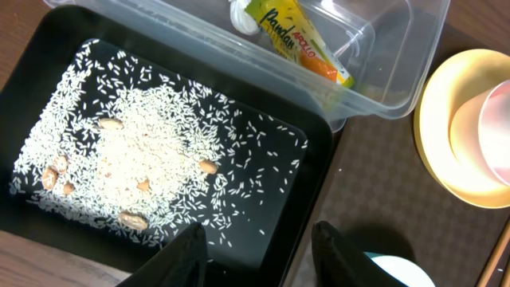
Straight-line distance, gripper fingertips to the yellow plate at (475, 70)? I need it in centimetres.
36.6 centimetres
